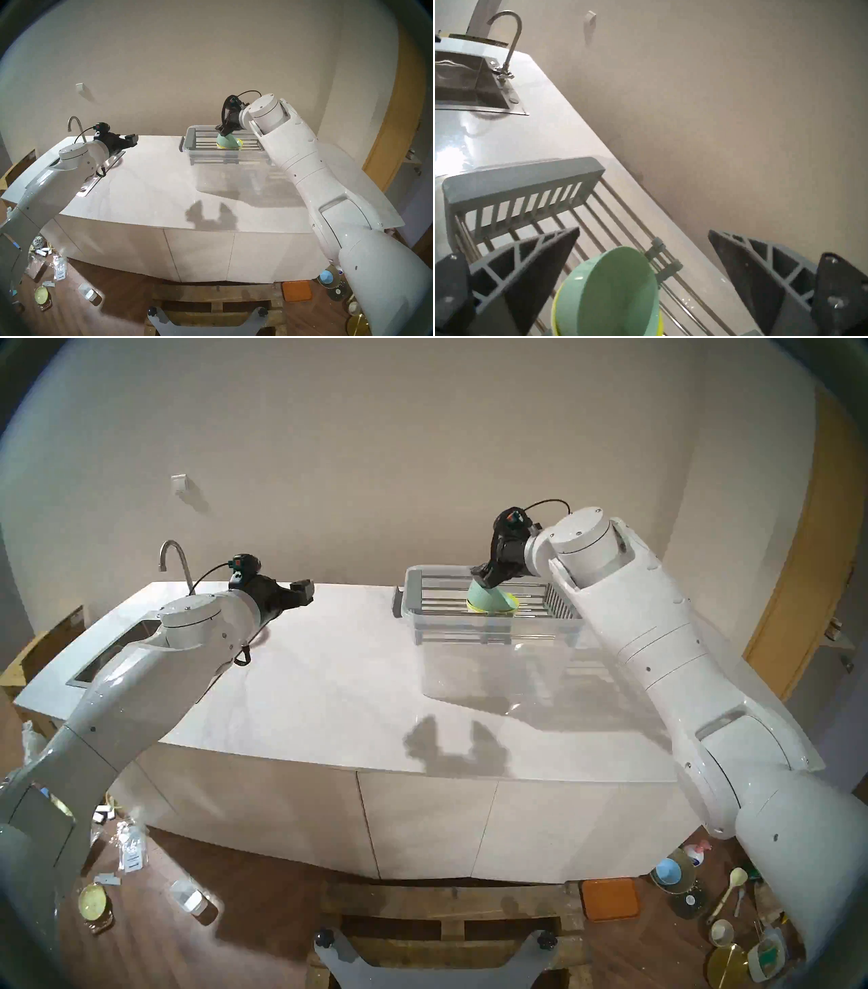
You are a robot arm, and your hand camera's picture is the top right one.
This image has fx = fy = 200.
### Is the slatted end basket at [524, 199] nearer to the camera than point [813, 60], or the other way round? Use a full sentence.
Comparing point [813, 60] with the slatted end basket at [524, 199], the nearer to the camera is the slatted end basket at [524, 199].

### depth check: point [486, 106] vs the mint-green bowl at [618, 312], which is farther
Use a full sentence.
Comparing how far point [486, 106] and the mint-green bowl at [618, 312] are from the camera, the farther is point [486, 106].

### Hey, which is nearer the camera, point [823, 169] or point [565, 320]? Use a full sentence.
Measured from the camera, the closer of point [823, 169] and point [565, 320] is point [565, 320].

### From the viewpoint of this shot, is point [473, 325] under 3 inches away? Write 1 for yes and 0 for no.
1

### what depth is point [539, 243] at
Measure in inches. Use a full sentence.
The scene depth at point [539, 243] is 3.1 inches.

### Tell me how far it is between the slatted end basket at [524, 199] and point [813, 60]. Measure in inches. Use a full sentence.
In the real scene, the slatted end basket at [524, 199] and point [813, 60] are separated by 38.3 inches, point to point.

